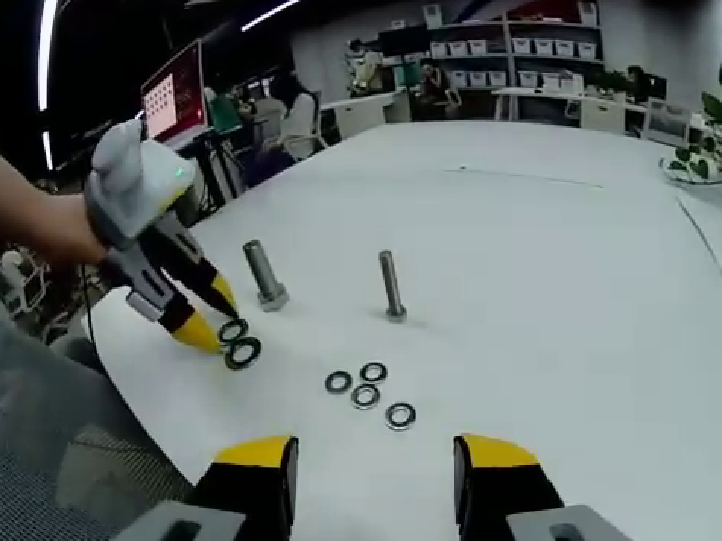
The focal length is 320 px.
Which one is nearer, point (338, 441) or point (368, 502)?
point (368, 502)

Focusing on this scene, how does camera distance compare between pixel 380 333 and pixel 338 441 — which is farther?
pixel 380 333

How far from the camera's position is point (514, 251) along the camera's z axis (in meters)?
0.303

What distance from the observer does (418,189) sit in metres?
0.495

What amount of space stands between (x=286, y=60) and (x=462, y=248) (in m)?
5.686

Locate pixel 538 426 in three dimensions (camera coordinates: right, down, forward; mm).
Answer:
(106, 90, 152)

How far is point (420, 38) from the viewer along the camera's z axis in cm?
312.6

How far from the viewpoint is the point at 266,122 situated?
247.6cm

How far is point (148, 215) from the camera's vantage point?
0.189m

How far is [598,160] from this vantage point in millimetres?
510

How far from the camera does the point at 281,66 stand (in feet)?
14.798

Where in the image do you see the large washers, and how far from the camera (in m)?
(239, 345), 0.271 m

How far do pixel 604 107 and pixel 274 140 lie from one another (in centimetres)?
276.4

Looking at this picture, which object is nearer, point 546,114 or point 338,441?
point 338,441

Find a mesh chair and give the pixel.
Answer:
[23, 453]

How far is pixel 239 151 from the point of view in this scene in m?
2.417

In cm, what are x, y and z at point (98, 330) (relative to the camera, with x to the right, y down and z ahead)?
(-41.4, 8.3, 37.1)

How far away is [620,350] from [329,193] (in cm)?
50.1

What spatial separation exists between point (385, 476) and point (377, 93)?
4.776m
